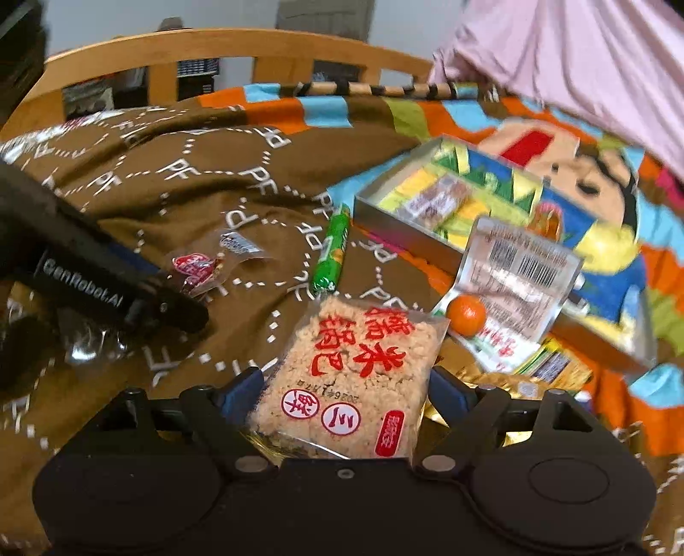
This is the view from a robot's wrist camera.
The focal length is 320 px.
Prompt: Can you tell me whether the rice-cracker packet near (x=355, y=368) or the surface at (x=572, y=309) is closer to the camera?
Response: The rice-cracker packet near (x=355, y=368).

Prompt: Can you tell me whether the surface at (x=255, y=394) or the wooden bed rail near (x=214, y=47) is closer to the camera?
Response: The surface at (x=255, y=394).

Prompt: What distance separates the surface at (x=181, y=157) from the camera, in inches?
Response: ~9.2in.

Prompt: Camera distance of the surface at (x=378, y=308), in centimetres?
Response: ~15.6cm.

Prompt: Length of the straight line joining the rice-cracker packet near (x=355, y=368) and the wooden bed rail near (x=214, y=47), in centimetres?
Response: ~51.5cm.

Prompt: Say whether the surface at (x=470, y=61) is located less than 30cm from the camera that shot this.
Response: Nope.

